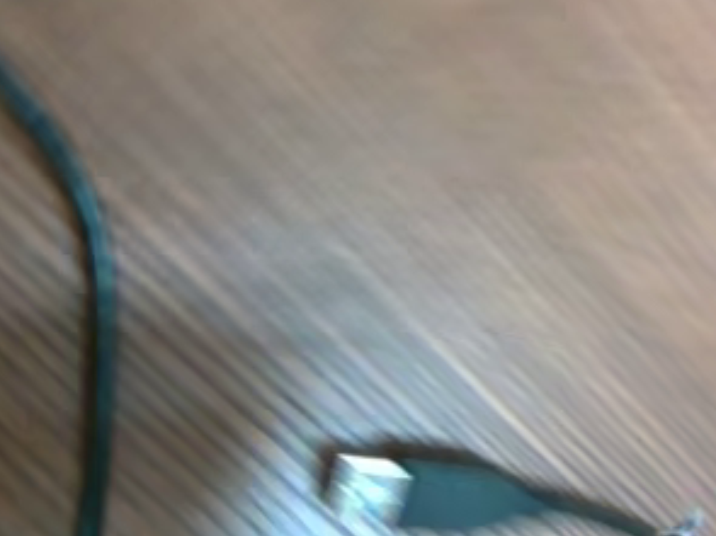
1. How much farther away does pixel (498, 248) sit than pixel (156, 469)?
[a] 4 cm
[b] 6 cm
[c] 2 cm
[a]
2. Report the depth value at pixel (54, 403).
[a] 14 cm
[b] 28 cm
[a]
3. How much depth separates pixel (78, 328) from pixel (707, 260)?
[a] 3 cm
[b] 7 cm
[b]
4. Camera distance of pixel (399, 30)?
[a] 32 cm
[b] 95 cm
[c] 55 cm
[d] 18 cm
[d]
